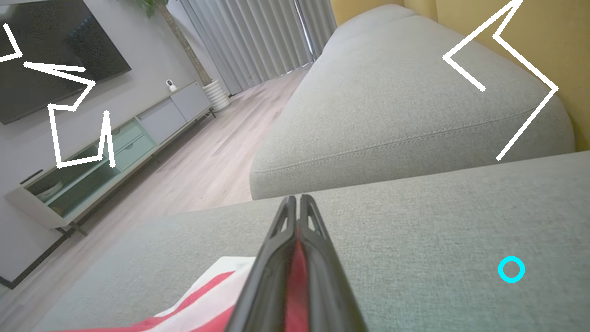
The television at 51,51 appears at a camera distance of 1.73m.
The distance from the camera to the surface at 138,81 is 2.42m.
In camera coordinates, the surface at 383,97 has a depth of 0.43m.
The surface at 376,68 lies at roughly 0.55m from the camera.
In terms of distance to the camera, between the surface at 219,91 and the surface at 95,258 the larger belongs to the surface at 219,91.
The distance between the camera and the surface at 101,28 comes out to 2.11m.
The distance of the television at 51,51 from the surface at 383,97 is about 2.69m.
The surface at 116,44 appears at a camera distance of 2.26m.
